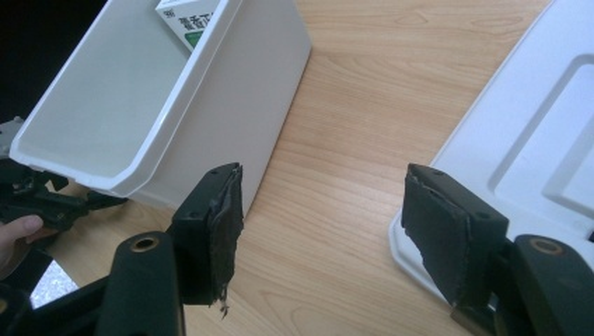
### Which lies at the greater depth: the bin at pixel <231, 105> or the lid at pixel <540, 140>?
the bin

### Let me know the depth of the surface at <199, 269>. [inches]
2.8 in

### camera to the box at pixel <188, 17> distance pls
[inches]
12.5 in

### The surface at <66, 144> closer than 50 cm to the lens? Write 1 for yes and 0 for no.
1

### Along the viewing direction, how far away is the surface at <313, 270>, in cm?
23.3 cm

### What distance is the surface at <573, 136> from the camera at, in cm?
17.9 cm

